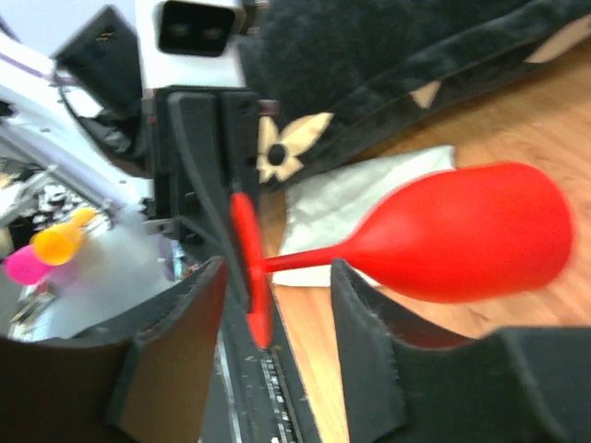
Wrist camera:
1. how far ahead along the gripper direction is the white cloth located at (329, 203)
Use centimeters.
28 centimeters in the pointing direction.
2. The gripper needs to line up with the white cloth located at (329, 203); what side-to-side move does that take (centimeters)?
It comes to 6 centimeters right.
